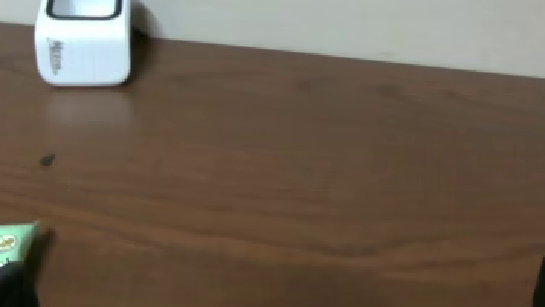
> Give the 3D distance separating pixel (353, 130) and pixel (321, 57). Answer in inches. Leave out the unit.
7
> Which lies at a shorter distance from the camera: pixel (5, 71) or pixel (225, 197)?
pixel (225, 197)
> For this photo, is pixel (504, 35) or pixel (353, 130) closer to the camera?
pixel (353, 130)
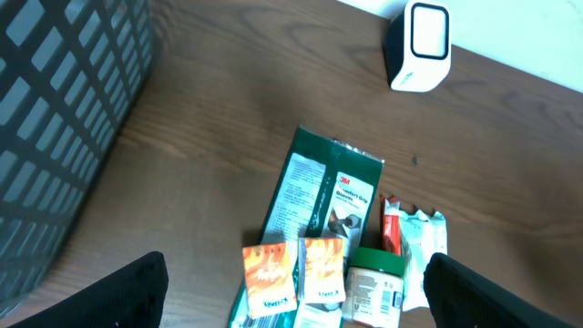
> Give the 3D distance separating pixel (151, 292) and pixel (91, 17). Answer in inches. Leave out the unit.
8
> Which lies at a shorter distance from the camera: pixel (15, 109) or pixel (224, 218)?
pixel (15, 109)
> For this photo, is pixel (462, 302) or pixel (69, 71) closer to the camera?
pixel (462, 302)
